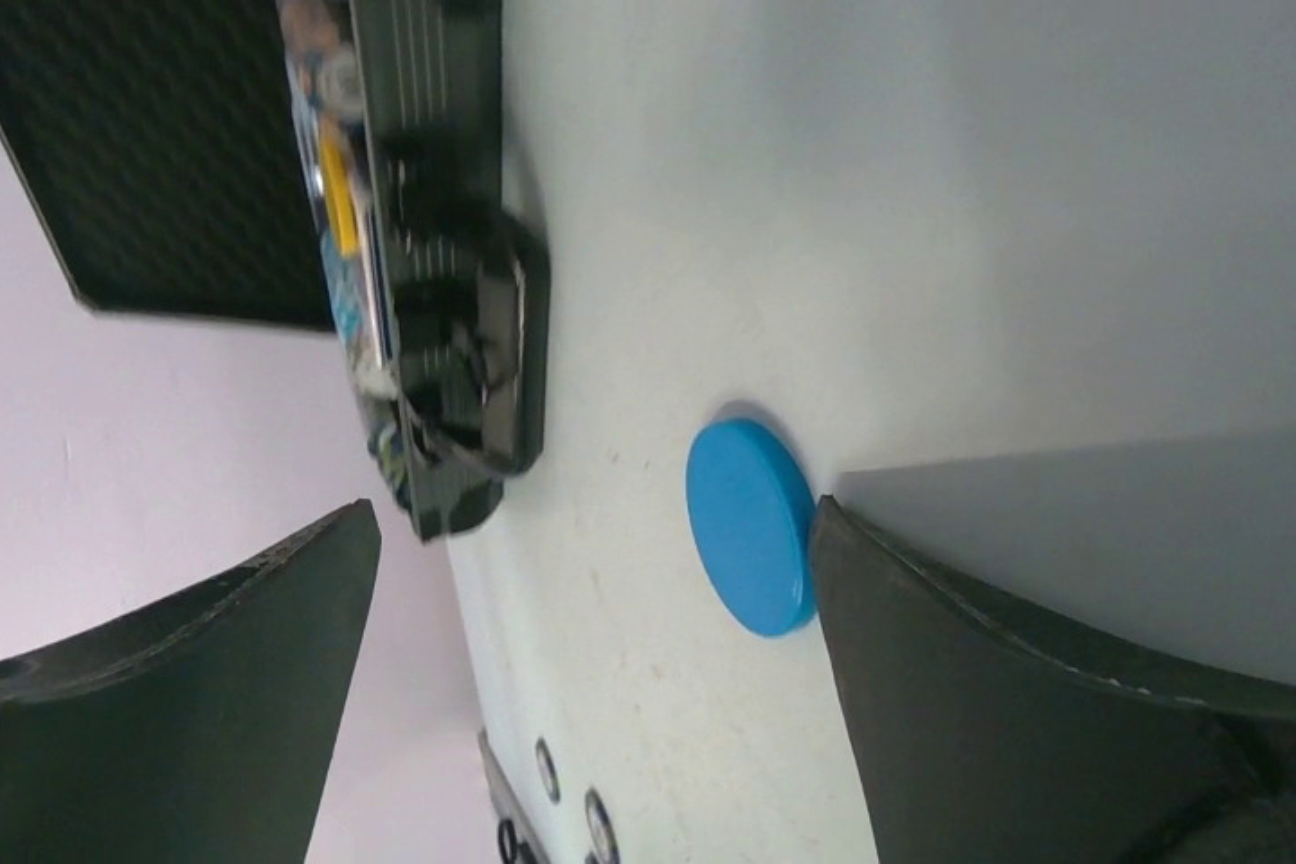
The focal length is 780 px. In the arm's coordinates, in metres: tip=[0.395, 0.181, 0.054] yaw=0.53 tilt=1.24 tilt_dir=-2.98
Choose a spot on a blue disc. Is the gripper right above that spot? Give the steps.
Blue disc: at (744, 485)
Spot straight below the gripper: (761, 482)
Gap right in the picture ≈ -0.005 m
Gap up in the picture ≈ -0.005 m
Picture right, in the arm's axes = (cos(yaw), sin(yaw)) = (cos(0.53), sin(0.53)) = (0.863, 0.506)
Picture up, in the arm's axes = (-sin(yaw), cos(yaw)) = (-0.506, 0.863)
Move = gap right · picture right + gap up · picture up = -0.005 · (0.863, 0.506) + (-0.005) · (-0.506, 0.863) = (-0.002, -0.007) m
Target = tip + move = (0.395, 0.181) + (-0.002, -0.007) = (0.393, 0.174) m
Distance to move = √((-0.002)² + (-0.007)²) = 0.007 m
Lined up (within 0.02 m)? 0.007 < 0.02, so yes
